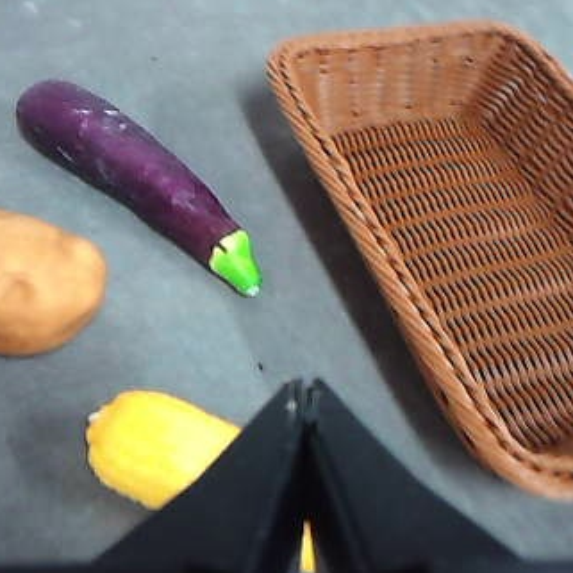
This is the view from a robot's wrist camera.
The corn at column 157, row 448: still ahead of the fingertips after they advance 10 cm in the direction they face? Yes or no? Yes
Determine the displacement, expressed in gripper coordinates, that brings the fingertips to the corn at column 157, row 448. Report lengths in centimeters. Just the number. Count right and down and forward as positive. [-5.7, 11.5, 15.4]
